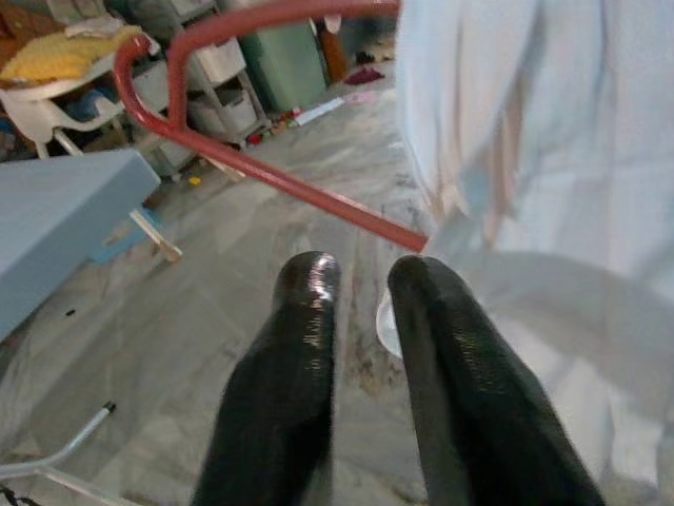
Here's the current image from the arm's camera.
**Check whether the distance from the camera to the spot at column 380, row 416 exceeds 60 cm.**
Yes

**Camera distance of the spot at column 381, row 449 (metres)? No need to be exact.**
Somewhere near 0.86 m.

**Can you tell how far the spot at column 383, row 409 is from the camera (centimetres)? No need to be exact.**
Approximately 92 cm.

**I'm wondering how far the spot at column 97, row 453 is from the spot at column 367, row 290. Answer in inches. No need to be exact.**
Close to 30 in.

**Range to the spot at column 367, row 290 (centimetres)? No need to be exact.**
It's 115 cm away.

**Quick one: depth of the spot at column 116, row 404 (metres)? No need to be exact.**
About 1.10 m from the camera.

